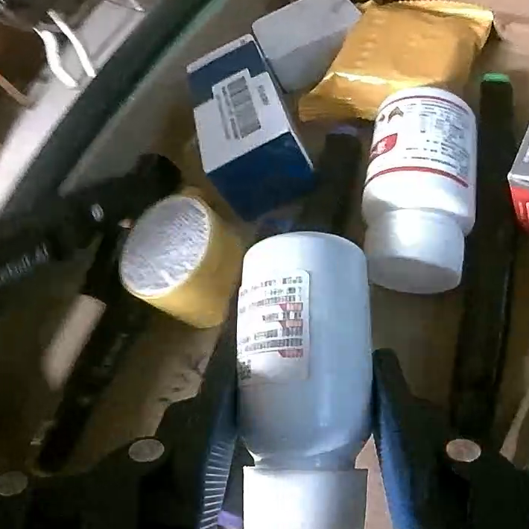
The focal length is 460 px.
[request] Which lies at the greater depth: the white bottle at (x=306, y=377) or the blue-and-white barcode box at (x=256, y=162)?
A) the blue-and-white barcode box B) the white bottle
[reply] A
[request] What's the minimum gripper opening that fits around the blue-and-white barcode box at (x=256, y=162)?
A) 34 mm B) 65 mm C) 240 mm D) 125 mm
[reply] A
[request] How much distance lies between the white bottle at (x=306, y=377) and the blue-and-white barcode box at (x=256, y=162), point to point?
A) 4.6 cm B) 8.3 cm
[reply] B
